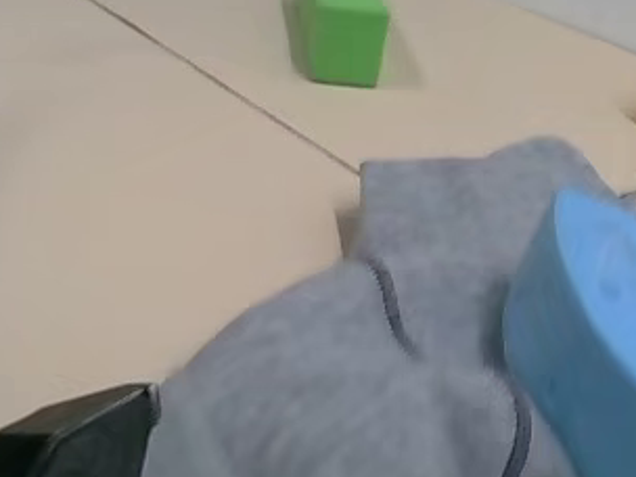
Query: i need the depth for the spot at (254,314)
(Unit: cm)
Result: 22.0
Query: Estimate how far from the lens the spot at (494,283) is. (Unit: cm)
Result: 26.2
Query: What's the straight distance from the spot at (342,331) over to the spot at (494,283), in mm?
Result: 65
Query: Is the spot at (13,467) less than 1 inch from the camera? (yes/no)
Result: no
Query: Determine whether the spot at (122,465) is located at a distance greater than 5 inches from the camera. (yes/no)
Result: no
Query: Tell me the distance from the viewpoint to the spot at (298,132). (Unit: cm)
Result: 41.5
